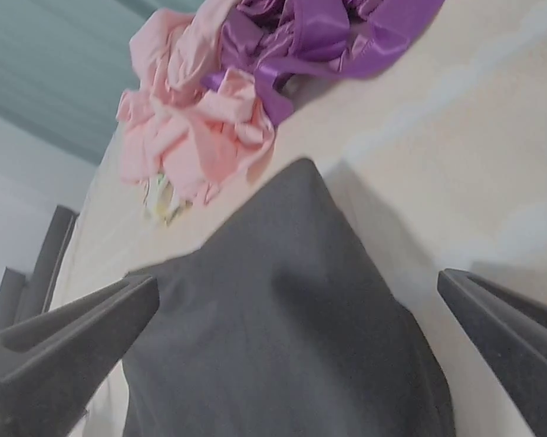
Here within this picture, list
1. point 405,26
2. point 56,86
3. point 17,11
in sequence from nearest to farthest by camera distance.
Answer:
point 405,26, point 17,11, point 56,86

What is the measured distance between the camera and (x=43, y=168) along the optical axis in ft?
7.531

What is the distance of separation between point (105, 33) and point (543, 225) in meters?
2.014

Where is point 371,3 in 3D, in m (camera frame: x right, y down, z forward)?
(0.070, -0.147, 0.172)

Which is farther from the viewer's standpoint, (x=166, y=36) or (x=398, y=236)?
(x=166, y=36)

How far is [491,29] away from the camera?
107 millimetres

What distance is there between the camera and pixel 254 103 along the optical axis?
231 millimetres

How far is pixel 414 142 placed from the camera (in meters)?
0.134

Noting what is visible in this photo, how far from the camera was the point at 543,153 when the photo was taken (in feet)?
0.283

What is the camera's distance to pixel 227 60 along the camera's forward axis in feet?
0.813

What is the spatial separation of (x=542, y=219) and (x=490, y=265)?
2.4cm

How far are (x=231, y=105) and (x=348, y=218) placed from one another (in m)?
0.131

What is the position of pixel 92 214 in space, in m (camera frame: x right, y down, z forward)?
(-0.626, 0.013, 0.997)

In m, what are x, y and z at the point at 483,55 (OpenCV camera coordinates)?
(0.100, -0.070, 0.110)

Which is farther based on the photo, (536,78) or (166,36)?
(166,36)

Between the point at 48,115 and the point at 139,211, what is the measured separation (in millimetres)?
2350

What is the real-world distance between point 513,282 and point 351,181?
0.302 ft

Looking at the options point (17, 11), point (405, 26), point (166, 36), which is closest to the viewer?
point (405, 26)

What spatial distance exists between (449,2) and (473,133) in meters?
0.090

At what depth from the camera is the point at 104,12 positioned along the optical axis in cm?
131.1

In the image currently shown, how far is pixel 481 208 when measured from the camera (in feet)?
0.340

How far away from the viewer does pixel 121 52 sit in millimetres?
1558
